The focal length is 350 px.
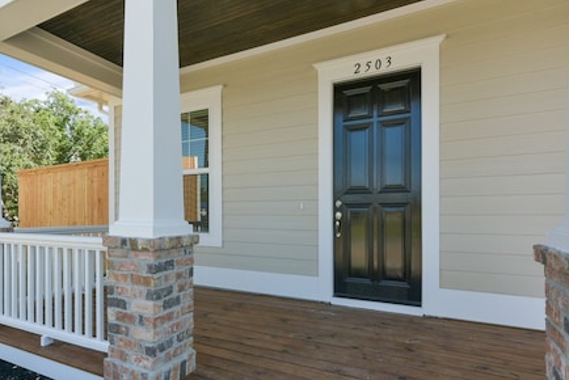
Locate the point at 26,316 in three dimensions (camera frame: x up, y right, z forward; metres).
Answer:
(-1.05, -2.14, 2.58)

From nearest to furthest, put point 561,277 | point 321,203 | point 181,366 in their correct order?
point 561,277 → point 181,366 → point 321,203

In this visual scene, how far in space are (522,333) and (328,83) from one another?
8.73 ft

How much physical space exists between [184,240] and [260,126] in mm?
2231

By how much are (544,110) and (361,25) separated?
1.66 metres

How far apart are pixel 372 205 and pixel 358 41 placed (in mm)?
1566

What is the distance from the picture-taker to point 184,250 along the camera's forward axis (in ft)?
6.50

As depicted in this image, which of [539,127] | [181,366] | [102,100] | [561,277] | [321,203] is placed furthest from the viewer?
[102,100]

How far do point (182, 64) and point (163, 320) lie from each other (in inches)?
134

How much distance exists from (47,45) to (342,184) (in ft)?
10.8

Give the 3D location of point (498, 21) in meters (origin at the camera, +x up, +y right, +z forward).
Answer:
(1.32, 1.67, 3.13)

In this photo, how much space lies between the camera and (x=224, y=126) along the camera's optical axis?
13.5 ft

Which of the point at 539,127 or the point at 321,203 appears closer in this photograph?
the point at 539,127

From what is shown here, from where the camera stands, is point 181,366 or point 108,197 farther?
point 108,197

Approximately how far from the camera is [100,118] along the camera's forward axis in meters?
20.5

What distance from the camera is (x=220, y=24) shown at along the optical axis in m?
3.43

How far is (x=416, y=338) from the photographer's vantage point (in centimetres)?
263

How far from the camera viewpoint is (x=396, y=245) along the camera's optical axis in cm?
333

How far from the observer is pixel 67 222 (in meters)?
5.89

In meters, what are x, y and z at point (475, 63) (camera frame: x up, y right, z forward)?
(1.02, 1.53, 3.18)

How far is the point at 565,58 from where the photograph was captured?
295 cm

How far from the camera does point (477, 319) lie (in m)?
3.03

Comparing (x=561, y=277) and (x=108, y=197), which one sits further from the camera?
(x=108, y=197)
